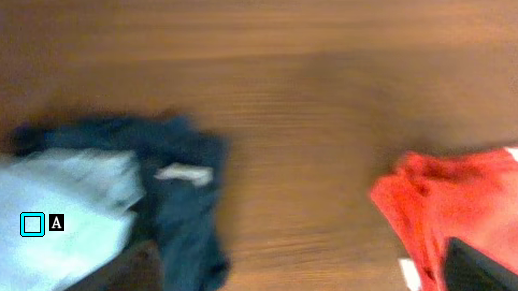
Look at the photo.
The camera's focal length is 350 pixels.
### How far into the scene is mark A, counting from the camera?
Relative to the camera, mark A sits at a depth of 12.7 inches.

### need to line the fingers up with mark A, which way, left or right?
With respect to the fingers, mark A is located on the left.

